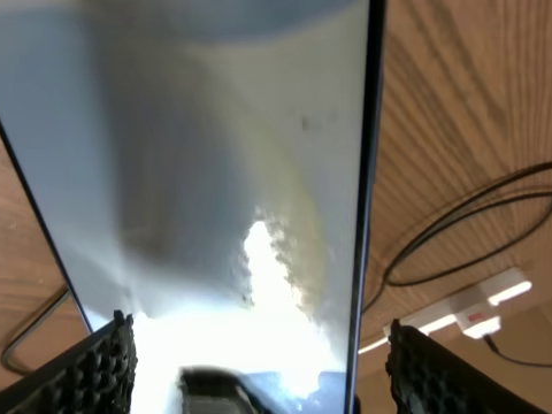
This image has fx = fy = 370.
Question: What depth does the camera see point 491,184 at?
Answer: 29.2 centimeters

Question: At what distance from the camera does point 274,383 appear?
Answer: 10.1 centimeters

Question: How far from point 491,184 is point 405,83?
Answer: 15.8 centimeters

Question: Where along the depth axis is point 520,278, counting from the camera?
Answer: 49.7 centimeters

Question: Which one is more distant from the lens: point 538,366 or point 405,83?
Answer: point 538,366

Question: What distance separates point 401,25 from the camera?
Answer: 15.5 centimeters

